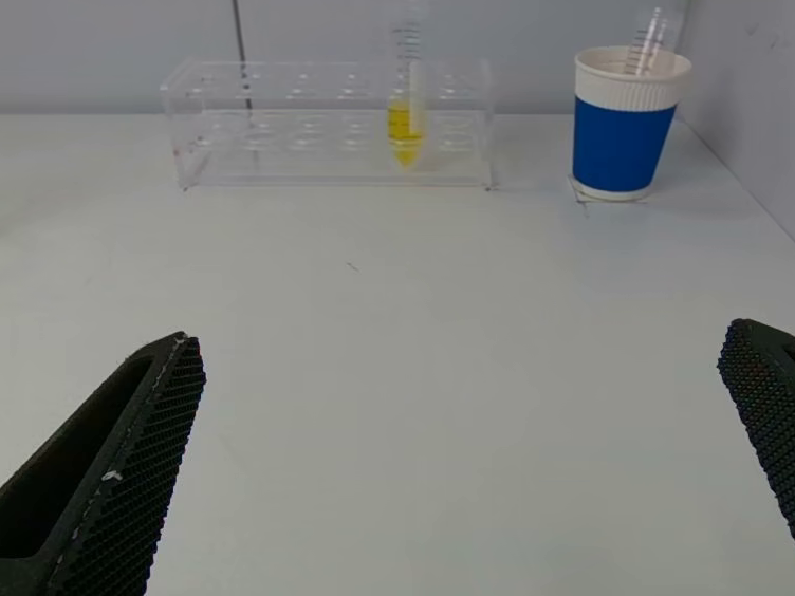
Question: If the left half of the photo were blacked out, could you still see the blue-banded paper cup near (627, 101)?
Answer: Yes.

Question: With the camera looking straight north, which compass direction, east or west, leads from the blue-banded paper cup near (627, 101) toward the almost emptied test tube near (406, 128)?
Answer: West.

